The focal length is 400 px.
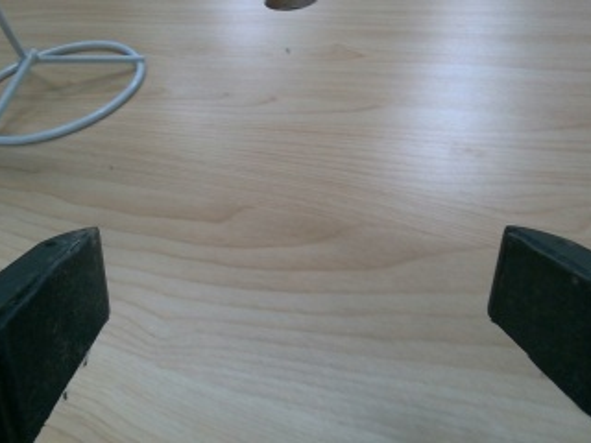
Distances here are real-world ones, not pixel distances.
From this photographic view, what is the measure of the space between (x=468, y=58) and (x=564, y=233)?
14.8 centimetres

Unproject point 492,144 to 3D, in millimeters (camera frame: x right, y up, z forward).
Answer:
(101, 40, 216)

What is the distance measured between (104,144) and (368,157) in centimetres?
15.9

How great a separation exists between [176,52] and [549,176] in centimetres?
27.0

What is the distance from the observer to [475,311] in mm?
156

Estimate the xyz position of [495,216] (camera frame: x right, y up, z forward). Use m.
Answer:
(0.088, 0.002, 0.184)

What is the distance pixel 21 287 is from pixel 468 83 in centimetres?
26.1

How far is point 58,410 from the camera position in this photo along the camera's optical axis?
0.454 ft

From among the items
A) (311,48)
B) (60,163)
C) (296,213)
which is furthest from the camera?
(311,48)

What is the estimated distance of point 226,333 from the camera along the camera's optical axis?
0.156 meters

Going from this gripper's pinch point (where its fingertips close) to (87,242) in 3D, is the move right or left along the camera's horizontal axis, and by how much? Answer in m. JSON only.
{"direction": "left", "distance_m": 0.044}

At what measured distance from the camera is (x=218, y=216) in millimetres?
195

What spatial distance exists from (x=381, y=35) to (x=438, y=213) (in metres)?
0.177

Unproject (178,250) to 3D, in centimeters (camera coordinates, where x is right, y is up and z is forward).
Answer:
(-5.5, -1.3, 18.4)

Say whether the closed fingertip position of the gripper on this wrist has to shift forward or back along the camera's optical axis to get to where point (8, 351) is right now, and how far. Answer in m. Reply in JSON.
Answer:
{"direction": "back", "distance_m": 0.057}

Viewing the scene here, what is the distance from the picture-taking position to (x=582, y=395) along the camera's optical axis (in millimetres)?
73

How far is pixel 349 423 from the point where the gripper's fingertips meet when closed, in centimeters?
6.6

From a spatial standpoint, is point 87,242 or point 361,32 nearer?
point 87,242

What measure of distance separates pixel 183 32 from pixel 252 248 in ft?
0.809

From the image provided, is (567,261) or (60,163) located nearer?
(567,261)

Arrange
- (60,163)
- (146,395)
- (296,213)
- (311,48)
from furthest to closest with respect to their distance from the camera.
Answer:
(311,48) → (60,163) → (296,213) → (146,395)

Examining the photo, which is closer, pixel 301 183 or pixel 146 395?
pixel 146 395

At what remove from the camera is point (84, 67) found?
1.023 ft

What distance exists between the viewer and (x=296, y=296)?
0.541ft

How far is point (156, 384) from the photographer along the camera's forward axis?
0.472 ft

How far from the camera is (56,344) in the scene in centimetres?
6.8

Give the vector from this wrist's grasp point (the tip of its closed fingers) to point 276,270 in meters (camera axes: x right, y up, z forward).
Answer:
(-0.009, -0.015, 0.061)
